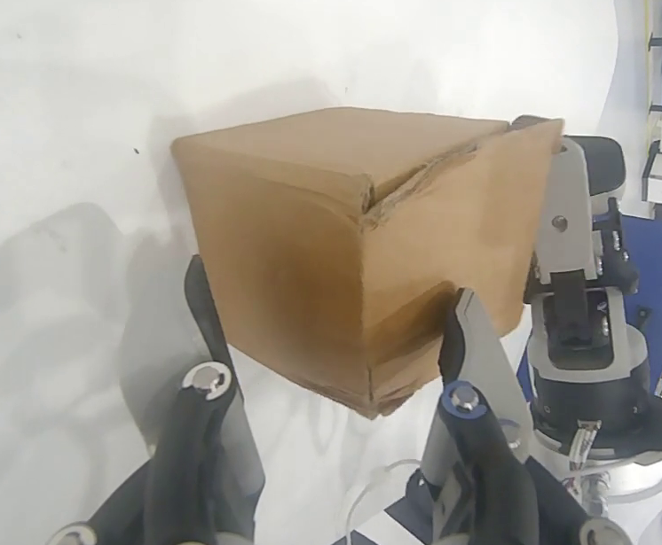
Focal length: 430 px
1. the small brown carton at [294, 213] further than 200 mm from cam
Reply YES or NO.
NO.
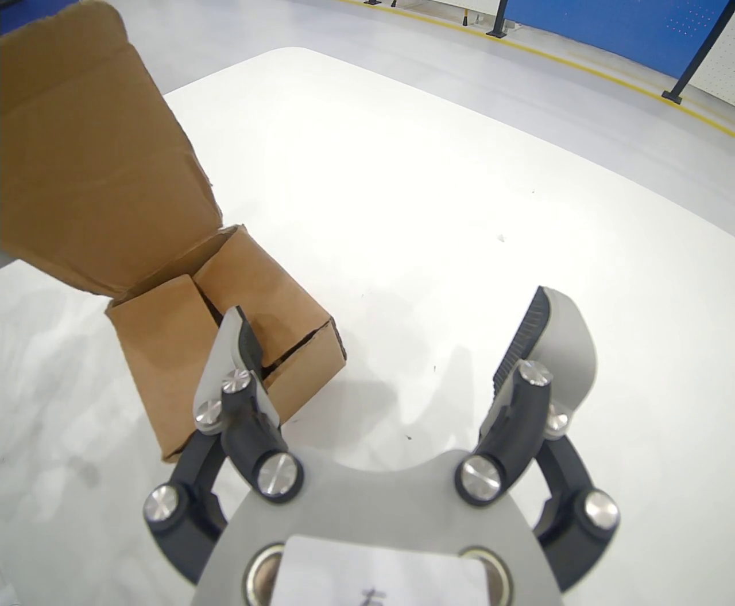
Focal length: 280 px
2. the carton at [150, 345] further than 50 mm from cam
Reply YES or NO.
YES.
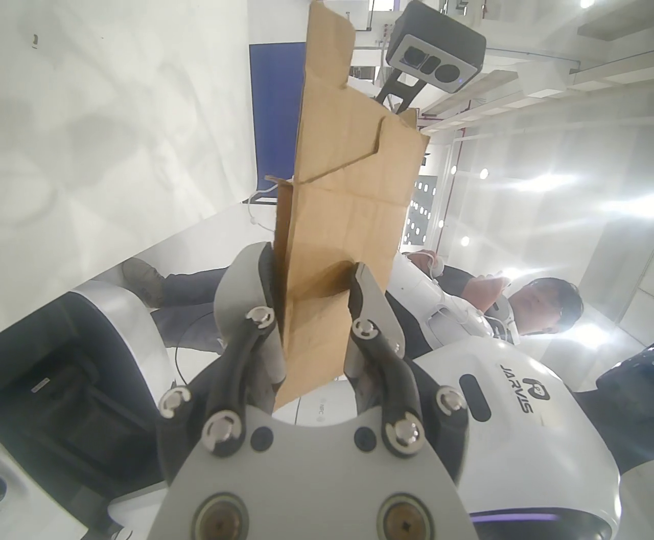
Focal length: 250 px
3. the spot at [308, 416] further than 500 mm from cam
Reply YES or NO.
NO.
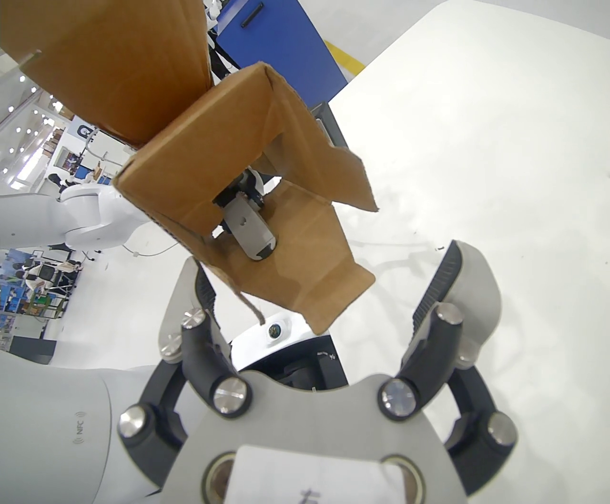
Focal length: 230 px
4. the carton at [248, 157] further than 190 mm from cam
Reply YES or NO.
NO.
